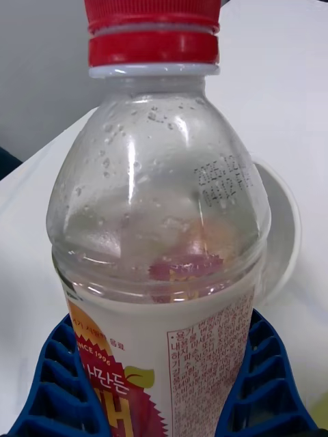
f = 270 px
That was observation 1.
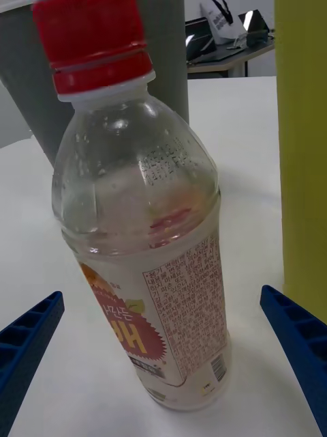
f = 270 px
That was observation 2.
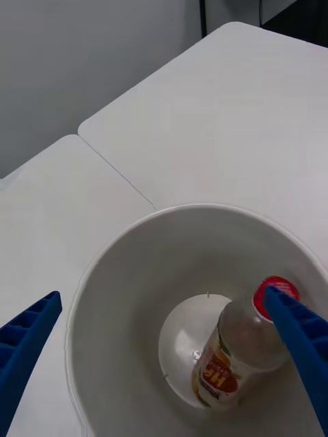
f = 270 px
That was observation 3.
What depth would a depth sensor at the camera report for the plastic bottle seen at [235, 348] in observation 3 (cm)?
22.0 centimeters.

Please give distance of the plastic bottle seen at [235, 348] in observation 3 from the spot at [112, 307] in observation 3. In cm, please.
12.6 centimeters.

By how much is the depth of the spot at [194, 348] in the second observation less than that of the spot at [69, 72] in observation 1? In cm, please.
64.7 centimeters.

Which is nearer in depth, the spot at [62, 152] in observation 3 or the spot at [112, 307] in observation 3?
The spot at [112, 307] in observation 3.

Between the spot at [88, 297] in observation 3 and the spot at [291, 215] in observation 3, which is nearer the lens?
The spot at [88, 297] in observation 3.

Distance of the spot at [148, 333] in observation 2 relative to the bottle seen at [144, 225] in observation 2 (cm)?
5.8 centimeters.

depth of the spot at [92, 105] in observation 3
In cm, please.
94.5 centimeters.

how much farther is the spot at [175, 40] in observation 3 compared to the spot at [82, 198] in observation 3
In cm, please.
44.8 centimeters.

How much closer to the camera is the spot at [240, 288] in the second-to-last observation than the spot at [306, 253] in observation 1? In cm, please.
21.0 centimeters.

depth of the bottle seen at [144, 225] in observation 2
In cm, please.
8.6 centimeters.

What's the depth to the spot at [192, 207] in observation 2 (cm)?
9.0 centimeters.

